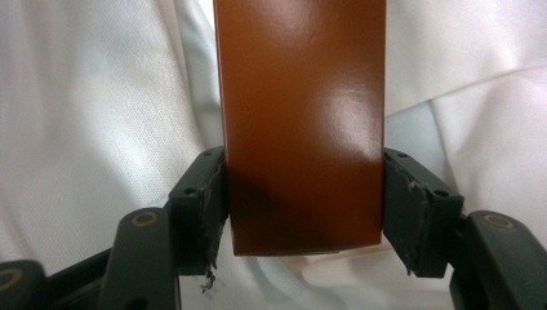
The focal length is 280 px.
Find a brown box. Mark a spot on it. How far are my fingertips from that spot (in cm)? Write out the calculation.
Where the fingertips would meet: at (295, 171), depth ~ 11.2 cm
Brown box: at (302, 47), depth ~ 8.3 cm
Ahead = object depth - fingertip depth = 8.3 - 11.2 = -2.9 cm
Right of the fingertips ~ 0.0 cm
Down from the fingertips ~ -3.8 cm
Distance = sqrt(ahead**2 + right**2 + down**2) = sqrt((-2.9)**2 + 0.0**2 + (-3.8)**2) = 4.8 cm
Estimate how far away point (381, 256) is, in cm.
14.2
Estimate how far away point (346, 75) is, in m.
0.084
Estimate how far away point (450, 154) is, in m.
0.142
